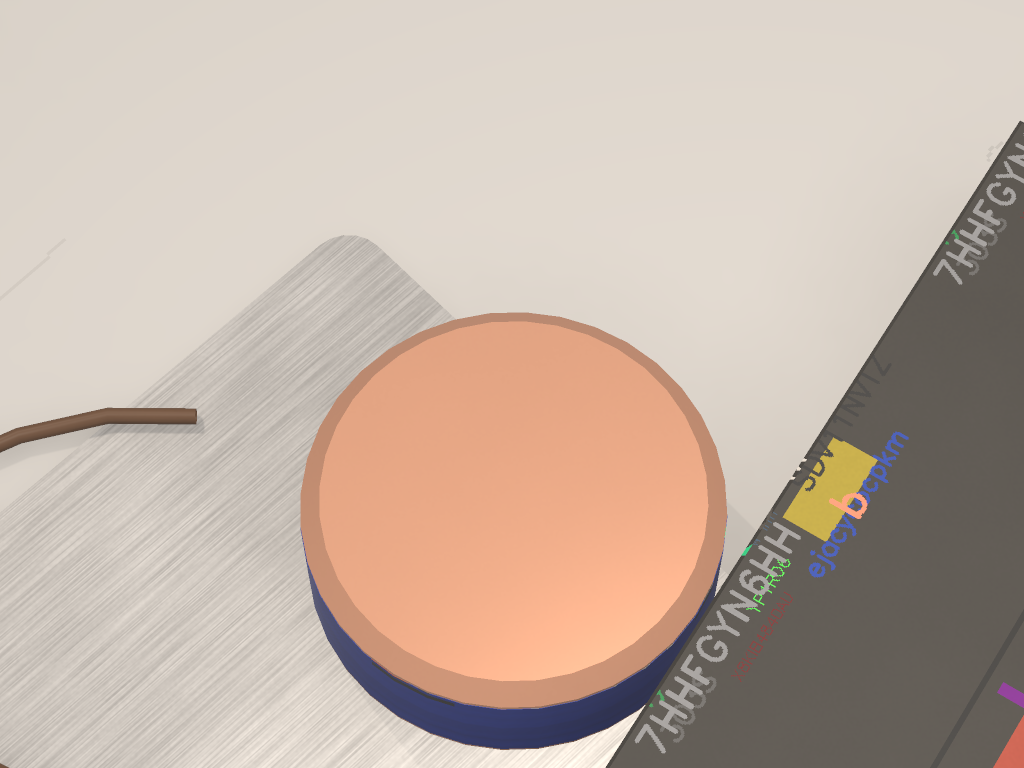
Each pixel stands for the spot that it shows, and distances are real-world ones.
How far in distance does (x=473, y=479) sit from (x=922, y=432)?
0.299ft

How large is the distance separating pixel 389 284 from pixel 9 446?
0.089m

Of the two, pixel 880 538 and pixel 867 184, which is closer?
pixel 880 538

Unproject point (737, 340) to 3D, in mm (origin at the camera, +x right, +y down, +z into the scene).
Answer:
(49, -9, 623)

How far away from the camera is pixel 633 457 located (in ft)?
1.877

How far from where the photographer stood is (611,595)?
56.0cm

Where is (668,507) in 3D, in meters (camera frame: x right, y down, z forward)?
(0.031, 0.024, 0.568)

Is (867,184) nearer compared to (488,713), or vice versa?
(488,713)

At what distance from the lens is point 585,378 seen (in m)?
0.579

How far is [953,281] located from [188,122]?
17.6 centimetres

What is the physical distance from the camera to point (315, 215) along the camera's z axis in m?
0.635

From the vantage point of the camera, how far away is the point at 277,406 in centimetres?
61.5

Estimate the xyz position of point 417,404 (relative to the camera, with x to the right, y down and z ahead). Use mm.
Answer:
(-19, 4, 577)

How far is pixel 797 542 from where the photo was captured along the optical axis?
1.865 ft

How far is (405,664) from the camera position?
0.556 m

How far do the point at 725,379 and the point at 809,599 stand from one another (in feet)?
0.234

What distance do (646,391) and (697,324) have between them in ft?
0.165

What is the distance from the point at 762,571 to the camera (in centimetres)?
56.6

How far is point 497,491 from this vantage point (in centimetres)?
56.9

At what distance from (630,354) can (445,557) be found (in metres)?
0.058
